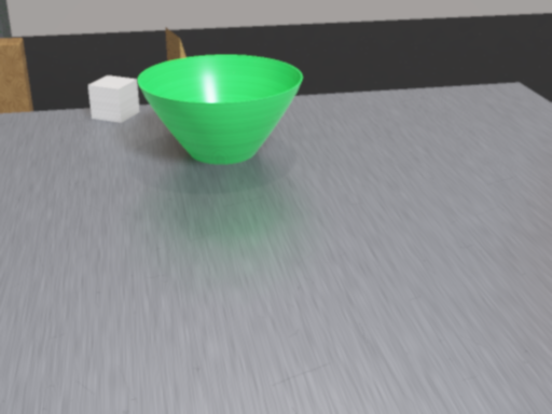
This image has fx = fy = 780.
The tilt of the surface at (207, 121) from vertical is 28°.
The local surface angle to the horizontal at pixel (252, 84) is 60°.
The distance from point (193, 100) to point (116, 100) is 9.6 cm.
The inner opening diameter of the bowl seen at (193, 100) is 15.2 cm.
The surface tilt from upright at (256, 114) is 27°.
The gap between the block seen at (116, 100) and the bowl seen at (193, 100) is 7.5 cm.
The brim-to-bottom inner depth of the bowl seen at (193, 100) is 7.0 cm.
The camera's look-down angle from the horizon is 26°.
